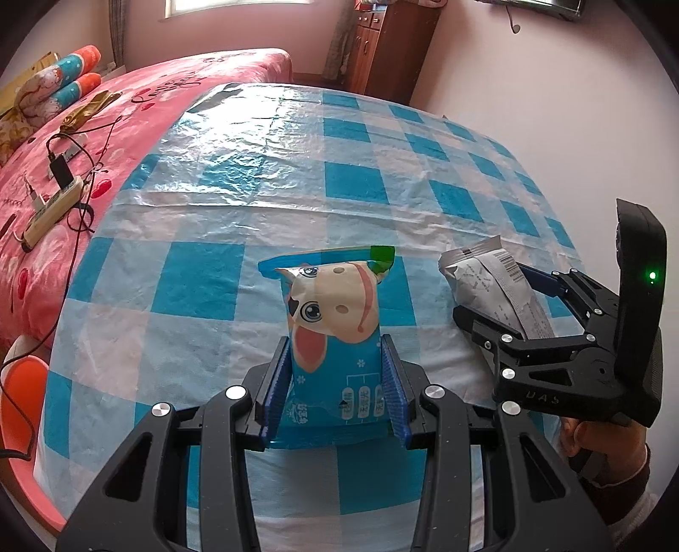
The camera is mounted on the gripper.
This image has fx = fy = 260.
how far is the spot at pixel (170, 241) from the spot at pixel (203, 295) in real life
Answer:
5 centimetres
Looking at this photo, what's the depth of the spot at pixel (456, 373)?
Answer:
15 centimetres
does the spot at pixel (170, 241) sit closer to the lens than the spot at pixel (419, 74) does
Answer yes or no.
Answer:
Yes
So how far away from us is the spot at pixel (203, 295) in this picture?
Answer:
14 centimetres
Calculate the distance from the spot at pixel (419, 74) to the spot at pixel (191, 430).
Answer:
182 centimetres
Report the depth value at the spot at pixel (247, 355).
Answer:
13 centimetres
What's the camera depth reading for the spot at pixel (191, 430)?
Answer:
6 centimetres
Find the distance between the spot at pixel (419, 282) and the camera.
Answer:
18 centimetres
